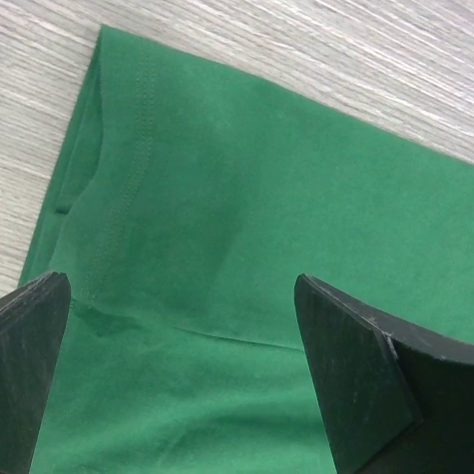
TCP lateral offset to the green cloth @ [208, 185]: right by 13 mm
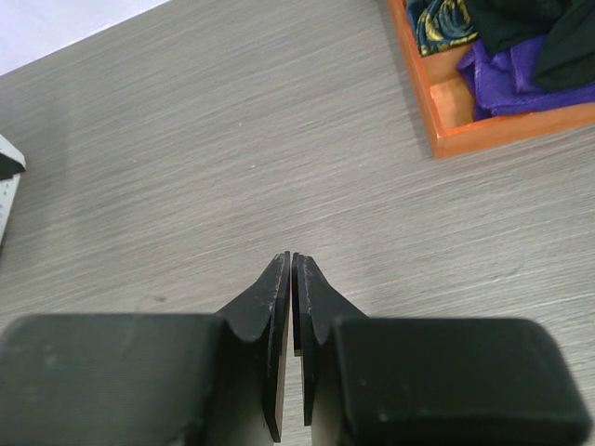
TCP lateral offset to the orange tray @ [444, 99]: right by 156 mm
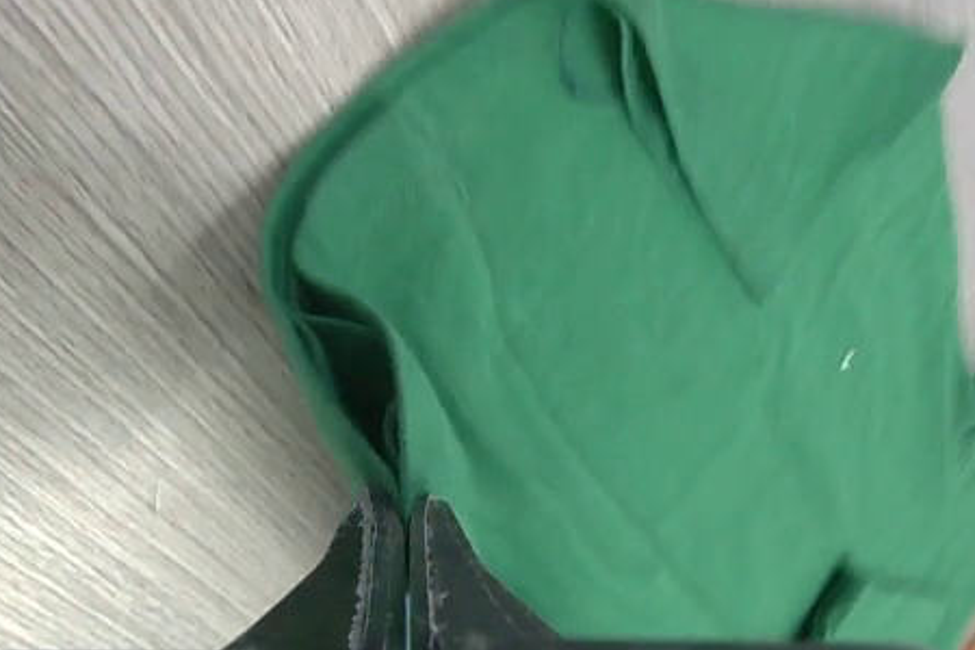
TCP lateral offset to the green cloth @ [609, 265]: right by 65 mm
